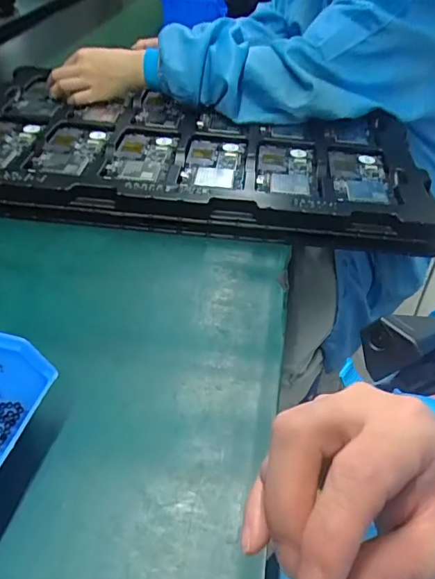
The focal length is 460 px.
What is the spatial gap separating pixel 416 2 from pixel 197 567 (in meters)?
0.693

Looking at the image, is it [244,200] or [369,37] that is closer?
[244,200]

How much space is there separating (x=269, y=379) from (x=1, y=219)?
12.73 inches

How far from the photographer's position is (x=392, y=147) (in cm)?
59.2

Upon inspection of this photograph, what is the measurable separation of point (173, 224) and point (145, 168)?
9.2 centimetres

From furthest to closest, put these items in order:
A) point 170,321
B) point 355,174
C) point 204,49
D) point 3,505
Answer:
point 204,49 > point 355,174 > point 170,321 > point 3,505

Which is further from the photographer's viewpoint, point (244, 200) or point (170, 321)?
point (244, 200)

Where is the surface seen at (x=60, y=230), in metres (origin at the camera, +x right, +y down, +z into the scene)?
(-0.159, -0.059, 0.468)

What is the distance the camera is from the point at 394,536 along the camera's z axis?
149 mm

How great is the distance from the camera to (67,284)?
408 mm

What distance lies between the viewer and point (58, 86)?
0.609 meters

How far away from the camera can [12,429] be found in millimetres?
305

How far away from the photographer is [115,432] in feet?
1.012

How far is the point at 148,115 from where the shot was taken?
61.7 centimetres

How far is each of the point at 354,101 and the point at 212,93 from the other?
187mm

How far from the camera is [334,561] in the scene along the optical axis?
0.412 feet

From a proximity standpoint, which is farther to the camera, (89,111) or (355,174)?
(89,111)

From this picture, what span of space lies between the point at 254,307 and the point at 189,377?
0.095m

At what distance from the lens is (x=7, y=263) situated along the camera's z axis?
16.68 inches

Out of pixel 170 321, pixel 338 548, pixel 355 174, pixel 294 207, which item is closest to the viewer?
pixel 338 548

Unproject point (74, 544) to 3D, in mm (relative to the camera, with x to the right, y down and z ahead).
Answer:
(-80, 143, 259)

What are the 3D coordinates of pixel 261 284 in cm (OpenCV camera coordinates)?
(4.0, -0.5, 42.3)

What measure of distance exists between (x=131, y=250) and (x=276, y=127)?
283mm
